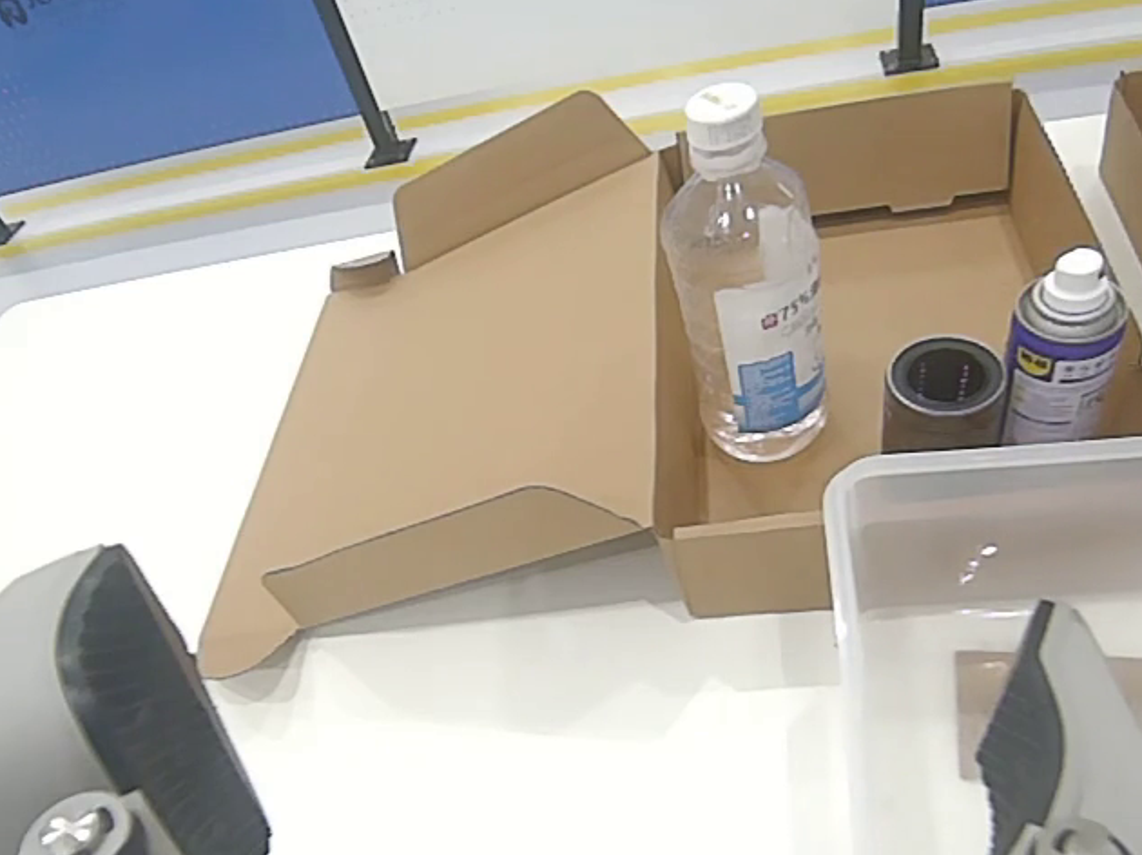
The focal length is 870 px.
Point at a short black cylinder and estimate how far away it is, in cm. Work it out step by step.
Pixel: (945, 393)
Edges: (885, 394), (1006, 394)
Span in pixels = 1006 − 885 = 121 px
Actual span ≈ 5.0 cm
Distance = focal length × actual span / span in pixels = 870 × 5.0 / 121 = 36.0 cm
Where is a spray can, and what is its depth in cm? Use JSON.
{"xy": [1066, 348], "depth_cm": 34.6}
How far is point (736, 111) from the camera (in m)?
0.330
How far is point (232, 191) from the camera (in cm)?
271.6
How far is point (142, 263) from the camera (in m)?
2.564
